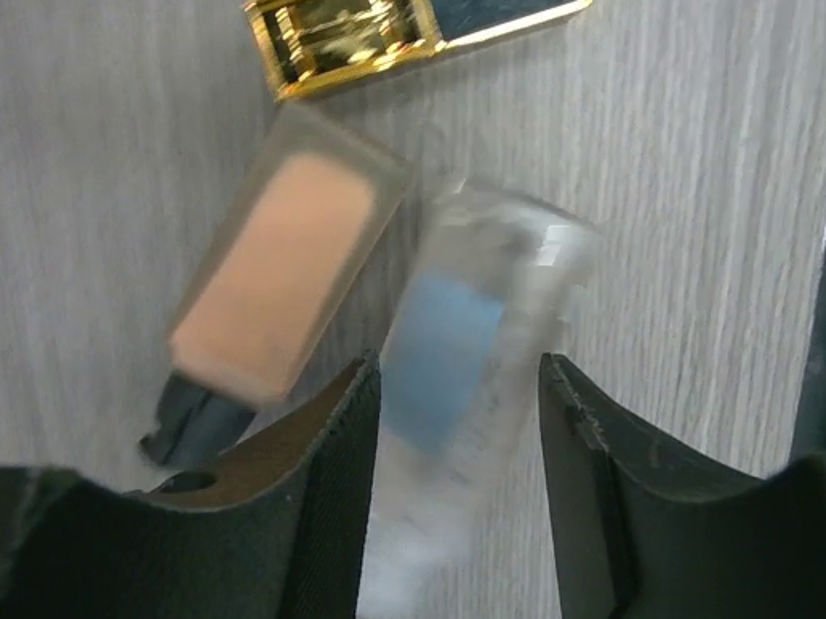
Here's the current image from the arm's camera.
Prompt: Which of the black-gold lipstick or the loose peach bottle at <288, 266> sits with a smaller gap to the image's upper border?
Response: the black-gold lipstick

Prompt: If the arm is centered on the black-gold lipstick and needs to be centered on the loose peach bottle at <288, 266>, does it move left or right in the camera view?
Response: left

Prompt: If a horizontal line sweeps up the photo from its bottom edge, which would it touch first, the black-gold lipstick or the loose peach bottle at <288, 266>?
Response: the loose peach bottle

